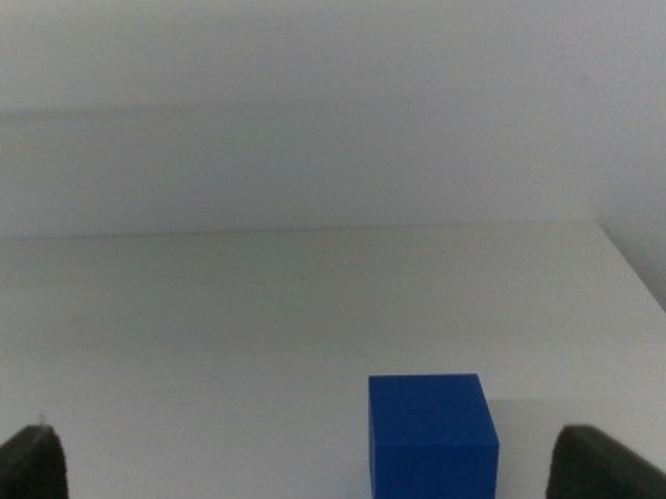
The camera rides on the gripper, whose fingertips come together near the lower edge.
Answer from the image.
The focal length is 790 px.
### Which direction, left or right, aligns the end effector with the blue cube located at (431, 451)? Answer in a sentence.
Aligning the TCP with the blue cube located at (431, 451) requires a shift to the right.

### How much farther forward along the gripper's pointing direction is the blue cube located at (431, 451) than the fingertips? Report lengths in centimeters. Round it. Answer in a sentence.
Along the gripper's pointing direction, the blue cube located at (431, 451) lies ahead of the fingertips by 18 cm.

